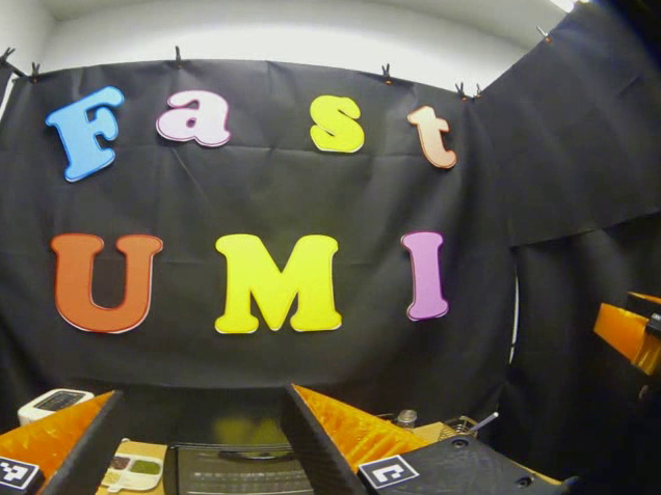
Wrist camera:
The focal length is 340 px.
When the point at (382, 220) and the point at (42, 331) are compared by camera distance, the farther is the point at (382, 220).
Along the camera's viewing axis, the point at (167, 248) is 79.3 cm out.
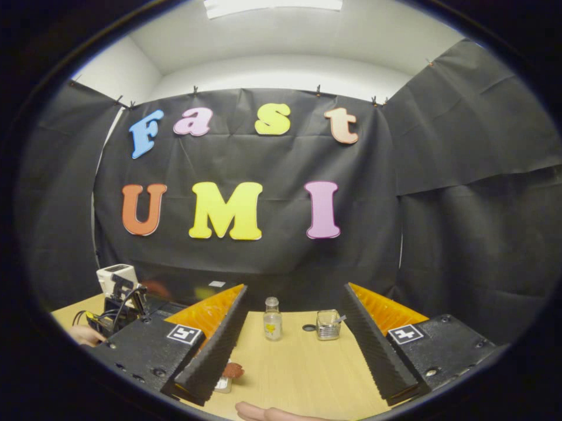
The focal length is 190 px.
When the point at (365, 87) and the point at (222, 90) are compared by camera distance, the farther is the point at (365, 87).
Along the camera's viewing axis, the point at (393, 176) is 88.9 cm out.
